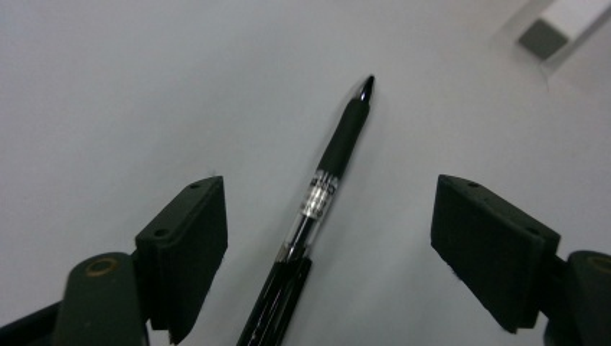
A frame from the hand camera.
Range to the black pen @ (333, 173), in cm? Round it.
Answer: 14cm
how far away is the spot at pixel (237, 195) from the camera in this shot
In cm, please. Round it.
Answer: 14cm
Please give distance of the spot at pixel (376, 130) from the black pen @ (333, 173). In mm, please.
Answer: 33mm
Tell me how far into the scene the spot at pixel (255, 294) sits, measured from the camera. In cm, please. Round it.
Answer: 13cm
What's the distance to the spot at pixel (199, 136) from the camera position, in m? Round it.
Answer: 0.15m
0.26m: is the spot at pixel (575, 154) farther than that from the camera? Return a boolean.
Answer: False
